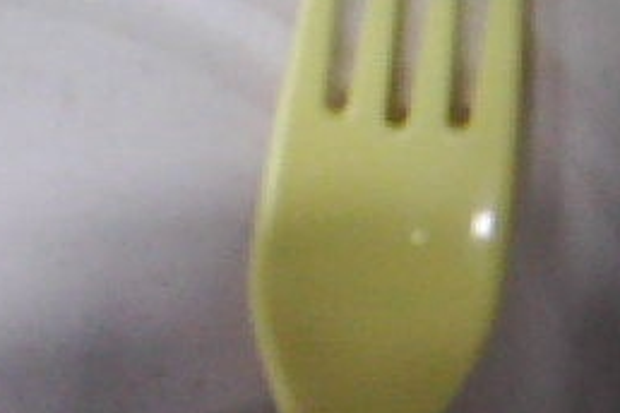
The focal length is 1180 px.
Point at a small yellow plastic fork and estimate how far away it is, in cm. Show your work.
Position in the image: (388, 190)
Edge pixels: (263, 351), (466, 375)
Size in the image = √((466 − 263)² + (375 − 351)²) = 204 px
Real size ≈ 2.1 cm
Depth = focal length × real size / size in the image = 1180 × 2.1 / 204 = 12.1 cm
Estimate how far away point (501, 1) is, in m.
0.114
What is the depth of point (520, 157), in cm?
11.8
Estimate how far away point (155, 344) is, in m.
0.131
